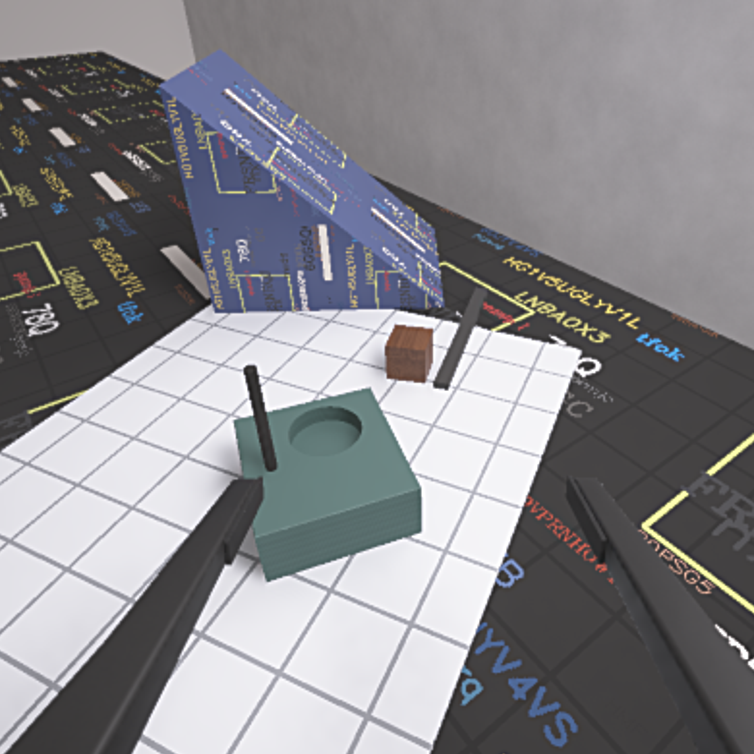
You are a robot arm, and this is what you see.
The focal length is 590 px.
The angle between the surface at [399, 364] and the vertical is 0°.
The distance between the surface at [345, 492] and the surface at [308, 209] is 20.2 cm.
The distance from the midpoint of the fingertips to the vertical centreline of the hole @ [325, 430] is 10.5 cm.
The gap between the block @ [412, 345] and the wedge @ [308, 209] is 5.8 cm.
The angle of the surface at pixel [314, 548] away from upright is 0°.
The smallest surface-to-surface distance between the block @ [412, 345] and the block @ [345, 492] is 4.3 cm.
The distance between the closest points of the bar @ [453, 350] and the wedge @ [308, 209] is 1.7 cm.
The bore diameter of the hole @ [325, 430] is 3.4 cm.
